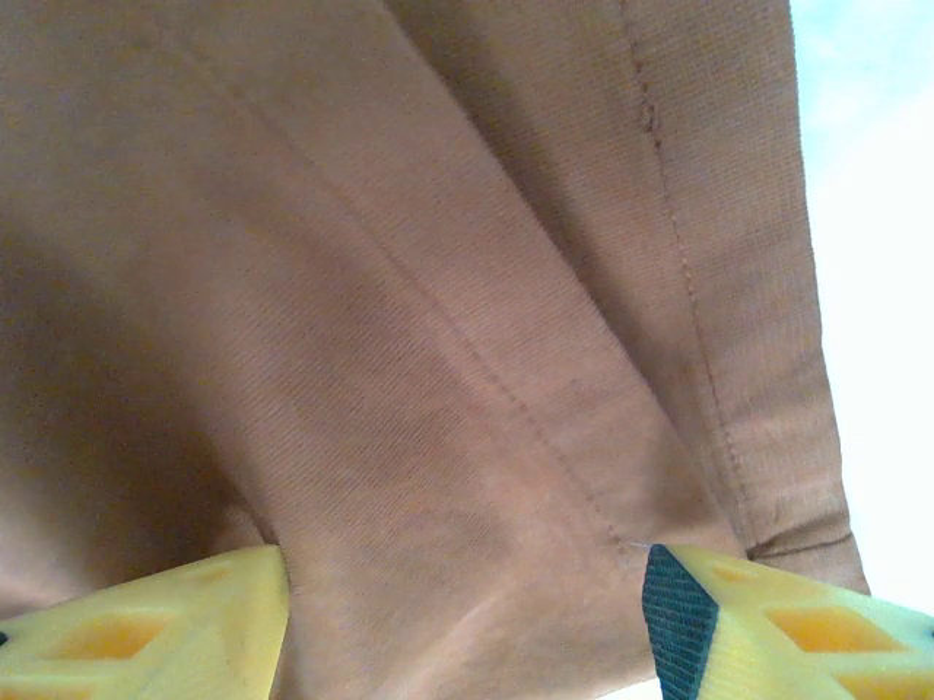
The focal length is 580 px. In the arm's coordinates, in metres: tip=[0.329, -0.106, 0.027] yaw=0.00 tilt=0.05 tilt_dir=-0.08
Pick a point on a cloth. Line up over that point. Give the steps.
Cloth: pixel (419, 295)
Where the gripper would land: (466, 523)
Gap right in the picture: about -0.007 m
Gap up in the picture: about 0.044 m
Picture right, in the arm's axes = (cos(yaw), sin(yaw)) = (cos(0.00), sin(0.00)) = (1.000, 0.000)
Picture up, in the arm's axes = (-sin(yaw), cos(yaw)) = (0.000, 1.000)
Move = gap right * picture right + gap up * picture up = -0.007 * (1.000, 0.000) + 0.044 * (0.000, 1.000) = (-0.007, 0.044) m
New position = tip + move = (0.329, -0.106) + (-0.007, 0.044) = (0.322, -0.062) m
Length of the move = sqrt((-0.007)^2 + 0.044^2) = 0.045 m
Lined up before moving (within 0.02 m)? 0.045 >= 0.02, so no
